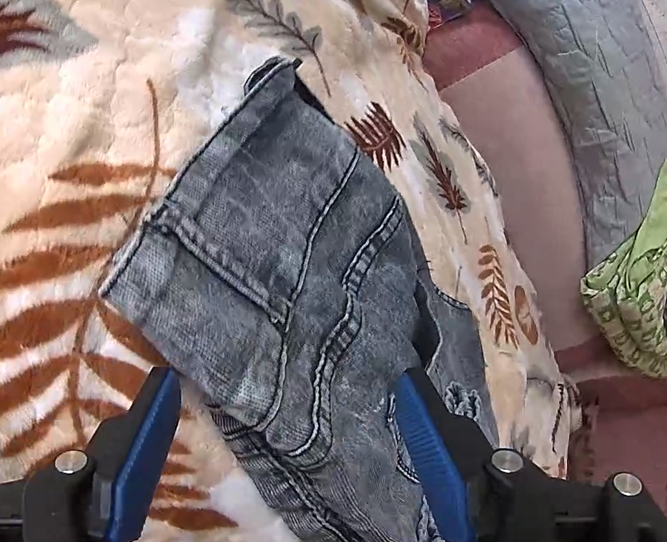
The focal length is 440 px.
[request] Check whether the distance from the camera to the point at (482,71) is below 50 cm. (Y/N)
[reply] N
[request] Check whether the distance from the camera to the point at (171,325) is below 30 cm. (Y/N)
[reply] Y
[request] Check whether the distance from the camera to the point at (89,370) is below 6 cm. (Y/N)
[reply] N
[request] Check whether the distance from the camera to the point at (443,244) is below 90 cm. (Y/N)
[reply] Y
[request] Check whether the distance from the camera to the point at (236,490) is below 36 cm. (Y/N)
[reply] Y
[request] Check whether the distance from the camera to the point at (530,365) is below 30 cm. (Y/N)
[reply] N
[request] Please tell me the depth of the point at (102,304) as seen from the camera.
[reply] About 14.0 cm from the camera.
